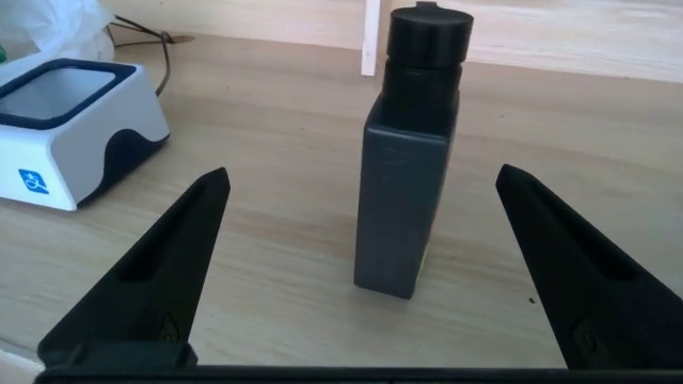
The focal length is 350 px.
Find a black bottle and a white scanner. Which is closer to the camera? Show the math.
Black bottle: pixel (409, 133), depth ≈ 13.0 cm
White scanner: pixel (83, 126), depth ≈ 24.0 cm
Compare the depths: 13.0 < 24.0
Answer: black bottle
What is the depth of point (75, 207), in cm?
24.3
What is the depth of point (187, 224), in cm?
9.1
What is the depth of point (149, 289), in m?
0.072
